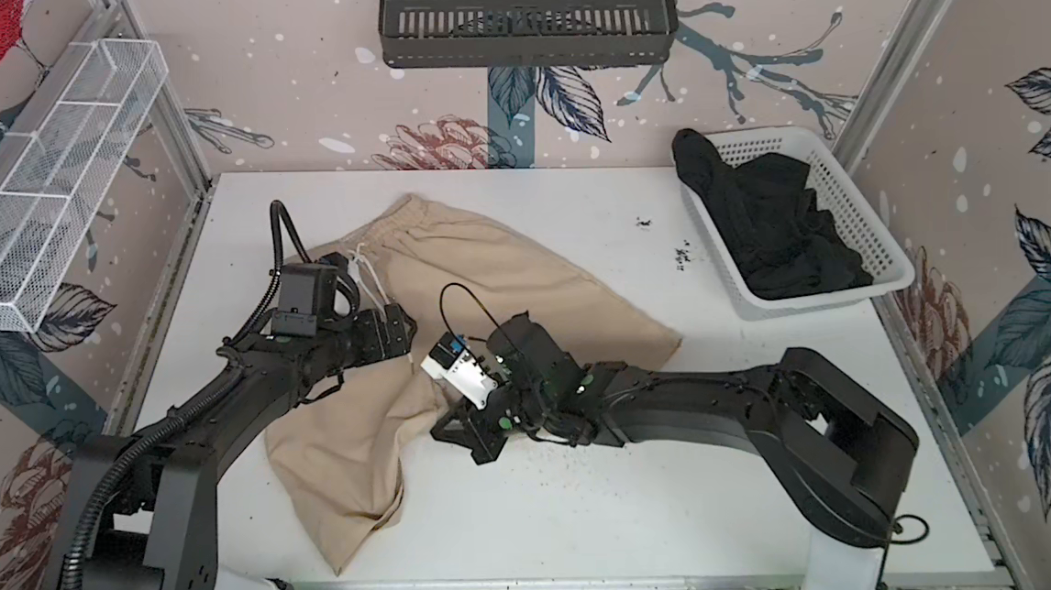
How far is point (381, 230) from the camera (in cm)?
111.5
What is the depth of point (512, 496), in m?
0.86
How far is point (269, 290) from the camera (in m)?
0.72
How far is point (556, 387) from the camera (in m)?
0.71
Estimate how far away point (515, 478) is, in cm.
87.9
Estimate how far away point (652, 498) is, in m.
0.86
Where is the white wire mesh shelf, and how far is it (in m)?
(60, 150), 0.827 m
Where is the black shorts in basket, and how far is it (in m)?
(766, 209), 1.100 m
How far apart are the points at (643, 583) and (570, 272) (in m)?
0.45
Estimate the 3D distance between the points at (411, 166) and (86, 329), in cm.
59.0
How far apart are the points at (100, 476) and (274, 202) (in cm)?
39.0
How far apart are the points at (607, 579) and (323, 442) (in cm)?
39.8
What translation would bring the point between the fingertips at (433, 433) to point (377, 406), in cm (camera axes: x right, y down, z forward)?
-8.3, -1.6, 7.2
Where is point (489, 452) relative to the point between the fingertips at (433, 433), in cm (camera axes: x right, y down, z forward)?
7.0, -0.5, -8.6
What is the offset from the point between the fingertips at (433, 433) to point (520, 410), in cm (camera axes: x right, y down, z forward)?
10.6, -5.2, -8.7
